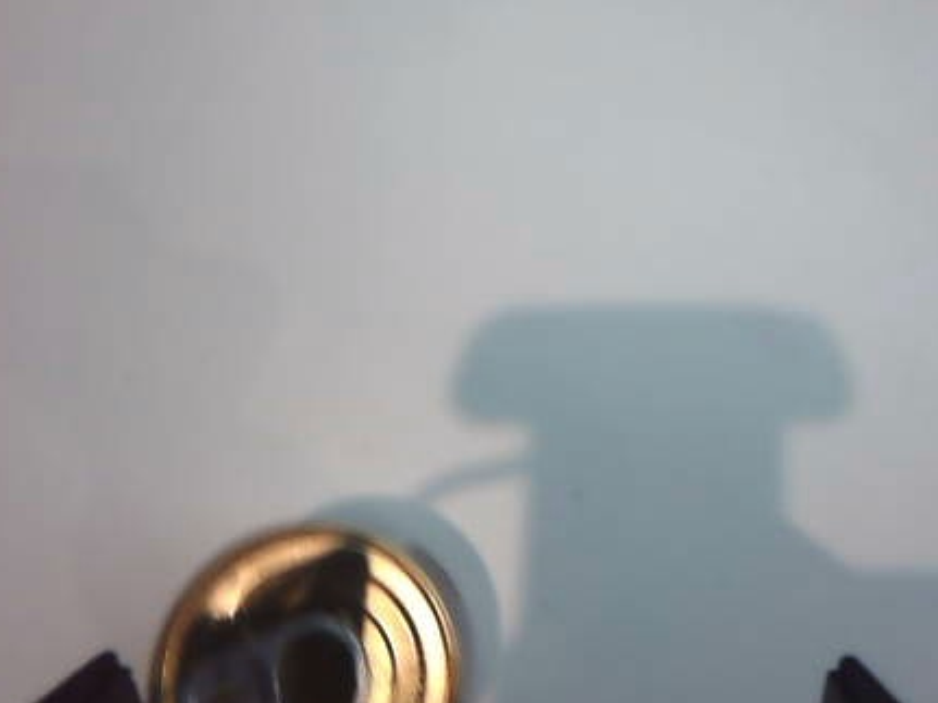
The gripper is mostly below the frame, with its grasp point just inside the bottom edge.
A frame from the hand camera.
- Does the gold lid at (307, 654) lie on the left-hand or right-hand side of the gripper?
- left
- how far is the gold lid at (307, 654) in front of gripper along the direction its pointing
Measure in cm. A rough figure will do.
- roughly 6 centimeters
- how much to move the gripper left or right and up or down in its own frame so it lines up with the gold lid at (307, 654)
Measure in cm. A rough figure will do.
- left: 4 centimeters, down: 7 centimeters
